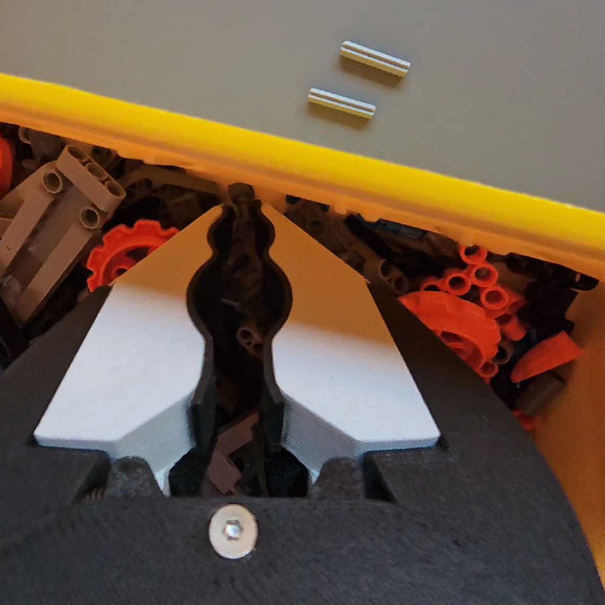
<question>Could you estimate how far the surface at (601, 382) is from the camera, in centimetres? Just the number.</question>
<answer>14.2</answer>
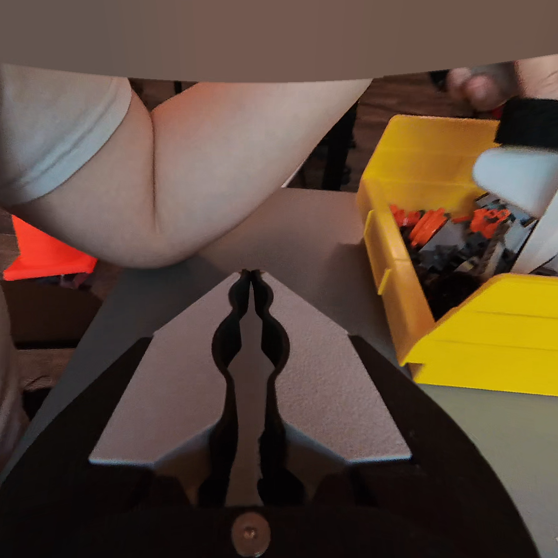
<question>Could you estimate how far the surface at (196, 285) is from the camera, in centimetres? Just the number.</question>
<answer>27.4</answer>
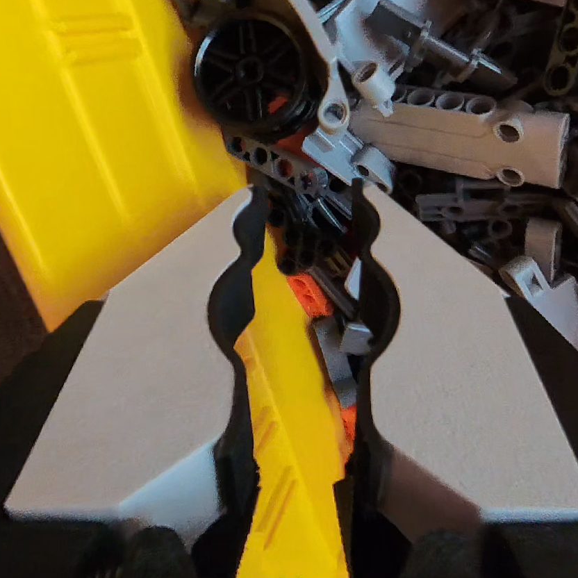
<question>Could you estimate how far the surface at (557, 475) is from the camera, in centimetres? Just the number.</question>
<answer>6.8</answer>
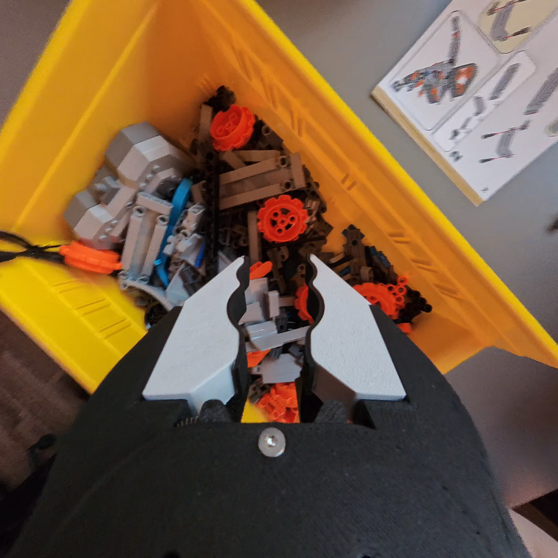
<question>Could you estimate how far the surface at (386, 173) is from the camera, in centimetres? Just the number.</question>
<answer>10.6</answer>
